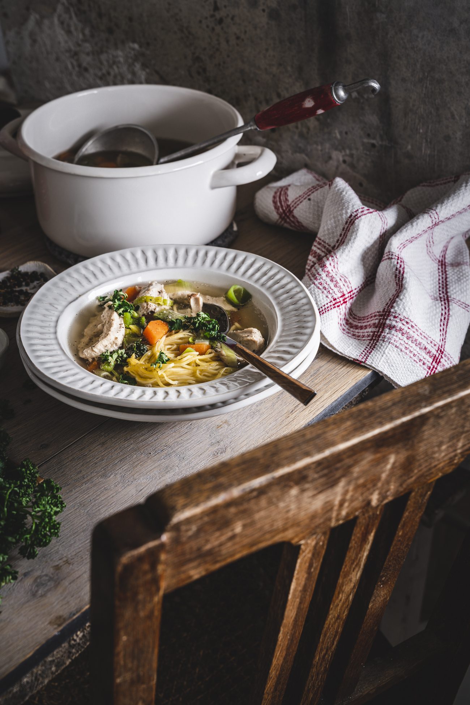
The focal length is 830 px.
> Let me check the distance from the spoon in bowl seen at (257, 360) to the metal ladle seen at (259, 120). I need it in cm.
26.9 cm
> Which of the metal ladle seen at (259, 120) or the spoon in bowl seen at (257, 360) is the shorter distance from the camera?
The spoon in bowl
